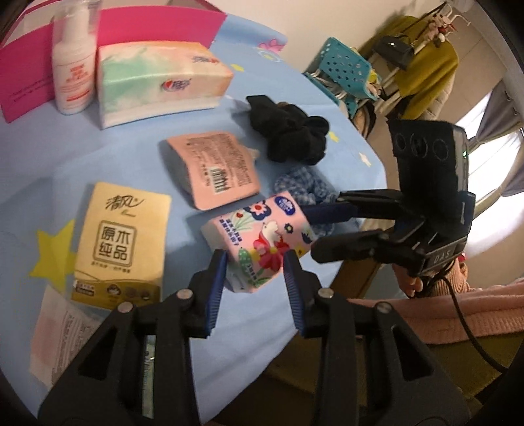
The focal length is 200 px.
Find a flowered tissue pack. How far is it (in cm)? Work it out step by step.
Pixel: (262, 241)
Opposite edges: (245, 207), (278, 273)
Apparent size = √((278 - 245)² + (273 - 207)²) = 74 px
Actual size ≈ 5.0 cm
Depth = focal length × actual size / apparent size = 200 × 5.0 / 74 = 13.5 cm
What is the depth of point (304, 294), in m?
0.079
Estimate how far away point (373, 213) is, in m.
0.174
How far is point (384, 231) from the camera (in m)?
0.112
